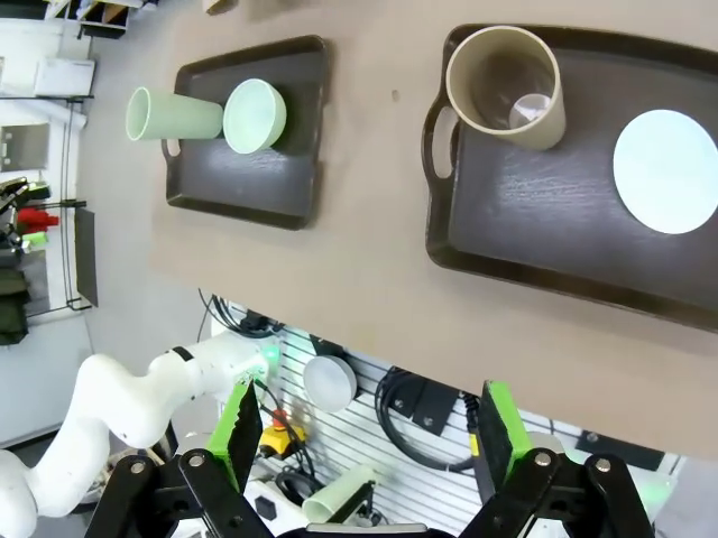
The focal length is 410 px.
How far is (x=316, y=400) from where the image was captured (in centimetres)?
76.4

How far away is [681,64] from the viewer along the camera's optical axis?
0.28 m

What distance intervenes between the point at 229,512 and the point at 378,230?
18.56 inches

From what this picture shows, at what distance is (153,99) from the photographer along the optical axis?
519mm

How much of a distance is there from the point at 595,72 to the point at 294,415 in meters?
0.87

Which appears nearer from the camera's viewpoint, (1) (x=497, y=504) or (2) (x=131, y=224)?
(1) (x=497, y=504)

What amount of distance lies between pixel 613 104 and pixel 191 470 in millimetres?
461

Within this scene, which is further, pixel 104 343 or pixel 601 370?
pixel 104 343

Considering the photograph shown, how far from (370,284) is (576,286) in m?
0.27

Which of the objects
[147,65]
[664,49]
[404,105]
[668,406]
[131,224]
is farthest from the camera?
[131,224]

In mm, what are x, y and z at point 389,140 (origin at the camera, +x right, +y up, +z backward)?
(38, 175, -500)

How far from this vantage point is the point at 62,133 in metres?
3.04

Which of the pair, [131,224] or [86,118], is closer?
[131,224]

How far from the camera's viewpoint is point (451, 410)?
662 mm

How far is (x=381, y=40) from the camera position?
0.48 m

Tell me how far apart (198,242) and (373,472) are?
1.955ft

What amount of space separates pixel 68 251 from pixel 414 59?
4.20 metres

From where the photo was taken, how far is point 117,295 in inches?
117.17

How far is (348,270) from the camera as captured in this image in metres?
0.57

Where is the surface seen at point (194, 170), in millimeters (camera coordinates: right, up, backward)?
(-319, 206, -725)

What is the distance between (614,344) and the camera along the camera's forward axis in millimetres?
388

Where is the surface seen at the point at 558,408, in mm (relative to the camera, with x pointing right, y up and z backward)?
(238, -157, -433)

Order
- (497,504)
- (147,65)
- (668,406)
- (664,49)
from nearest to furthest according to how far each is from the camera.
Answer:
(497,504) < (664,49) < (668,406) < (147,65)
